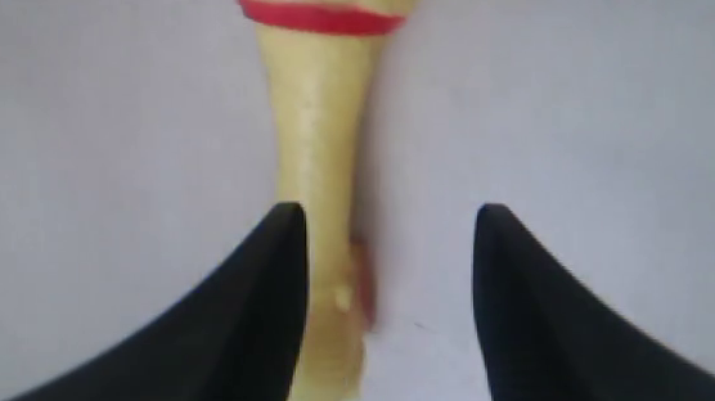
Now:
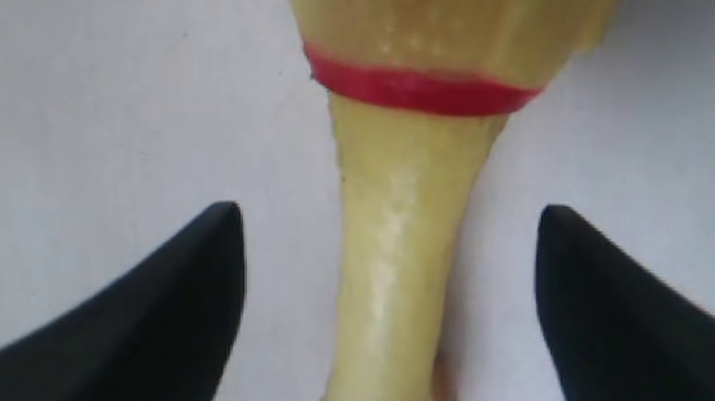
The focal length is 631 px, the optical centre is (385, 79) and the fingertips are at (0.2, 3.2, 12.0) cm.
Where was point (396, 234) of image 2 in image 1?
[308, 125]
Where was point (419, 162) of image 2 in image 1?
[319, 72]
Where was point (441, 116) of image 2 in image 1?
[332, 37]
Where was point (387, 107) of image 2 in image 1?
[293, 31]
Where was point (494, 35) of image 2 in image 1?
out of view
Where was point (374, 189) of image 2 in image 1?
[289, 92]
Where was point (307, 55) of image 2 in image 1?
out of view
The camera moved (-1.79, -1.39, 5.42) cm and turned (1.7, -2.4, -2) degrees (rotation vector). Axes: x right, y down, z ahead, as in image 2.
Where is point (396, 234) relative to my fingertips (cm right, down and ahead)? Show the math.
Match in image 1: (308, 125)
Lens distortion: small
With the camera's turn undone = (308, 125) rotated by (-1.7, 2.4, 2) degrees = (333, 141)
Disparity in y = 141 - 234 = -93 px
Pixels from centre = 141 - 79 = 62 px
Depth = (focal length * move down - pixels from centre * move ahead) / disparity = (631 * (-1.39) - 62 * 5.42) / (-93) = (-877.09 - 336.04) / (-93) = -1213.13 / (-93) = 13.0 cm
Right of the camera = (x - centre x) * depth / focal length = (396 - 385) * 13.0 / 631 = 0.2 cm
Down from the camera = (y - centre y) * depth / focal length = (234 - 79) * 13.0 / 631 = 3.2 cm
Offset = (right, down, depth) - fingertips = (0.2, 3.2, 13.0) - (0.2, 3.2, 12.0) = (0.0, 0.0, 1.0) cm
Between the fingers? maybe
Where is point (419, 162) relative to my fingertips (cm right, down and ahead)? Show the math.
Match in image 1: (319, 72)
Lens distortion: small
With the camera's turn undone = (319, 72) rotated by (-1.7, 2.4, 2) degrees = (346, 89)
Disparity in x = 346 - 419 = -73 px
Pixels from centre = 346 - 385 = -39 px
Depth = (focal length * move right - pixels from centre * move ahead) / disparity = (631 * (-1.79) - (-39) * 5.42) / (-73) = (-1129.49 - (-211.38)) / (-73) = -918.11 / (-73) = 12.6 cm
Right of the camera = (x - centre x) * depth / focal length = (419 - 385) * 12.6 / 631 = 0.7 cm
Down from the camera = (y - centre y) * depth / focal length = (162 - 79) * 12.6 / 631 = 1.7 cm
Offset = (right, down, depth) - fingertips = (0.7, 1.7, 12.6) - (0.2, 3.2, 12.0) = (0.5, -1.5, 0.6) cm
Between the fingers? maybe
